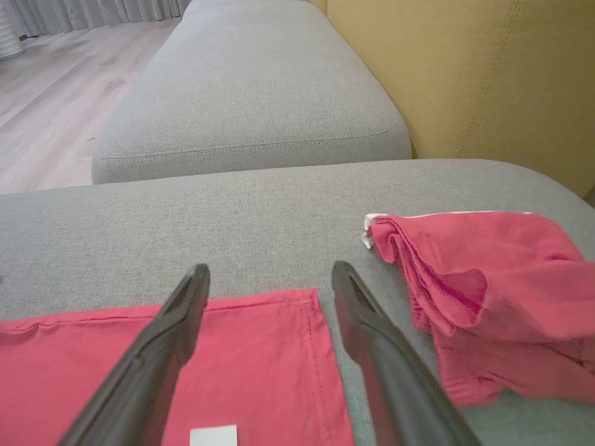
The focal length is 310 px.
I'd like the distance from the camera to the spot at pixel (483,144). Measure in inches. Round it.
It's roughly 19 in from the lens.
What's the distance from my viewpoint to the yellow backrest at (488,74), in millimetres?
Depth: 433 mm.
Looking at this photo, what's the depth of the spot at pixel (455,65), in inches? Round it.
Looks like 18 in.
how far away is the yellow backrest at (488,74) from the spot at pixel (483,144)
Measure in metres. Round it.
The distance is about 0.10 m.
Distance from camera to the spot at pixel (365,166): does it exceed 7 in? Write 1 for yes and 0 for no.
1
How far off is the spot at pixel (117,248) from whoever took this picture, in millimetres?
About 254 mm.
